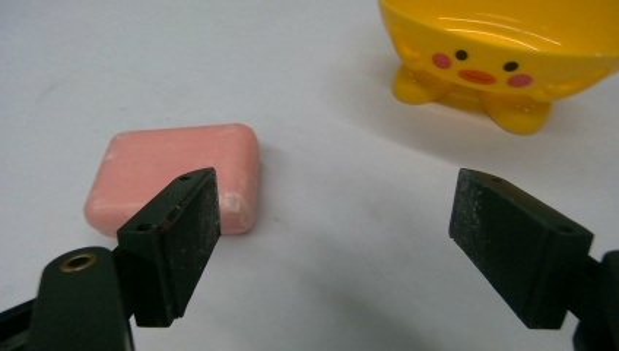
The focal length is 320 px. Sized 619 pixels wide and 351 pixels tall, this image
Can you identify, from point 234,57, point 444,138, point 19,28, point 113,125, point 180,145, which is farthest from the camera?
point 19,28

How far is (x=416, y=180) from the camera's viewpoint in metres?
0.17

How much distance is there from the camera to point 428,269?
14.3 cm

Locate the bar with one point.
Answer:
(174,176)

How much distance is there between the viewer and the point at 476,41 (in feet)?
0.44

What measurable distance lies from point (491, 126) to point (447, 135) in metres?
0.03

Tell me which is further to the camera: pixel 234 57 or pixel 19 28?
pixel 19 28

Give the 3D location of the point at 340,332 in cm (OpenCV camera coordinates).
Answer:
(1.3, 6.5, 13.1)

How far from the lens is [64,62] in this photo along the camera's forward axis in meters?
0.25

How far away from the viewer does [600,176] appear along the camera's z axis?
0.16 meters

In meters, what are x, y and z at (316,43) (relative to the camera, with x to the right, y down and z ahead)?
(0.005, -0.099, 0.238)

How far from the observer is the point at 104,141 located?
0.20 meters

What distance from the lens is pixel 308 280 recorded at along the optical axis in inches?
5.67

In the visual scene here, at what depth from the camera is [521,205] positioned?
0.239 ft

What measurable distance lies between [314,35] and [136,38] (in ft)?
0.49

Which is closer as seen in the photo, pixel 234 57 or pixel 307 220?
pixel 307 220

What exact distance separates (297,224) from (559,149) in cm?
14.8

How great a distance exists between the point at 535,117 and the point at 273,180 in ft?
0.48
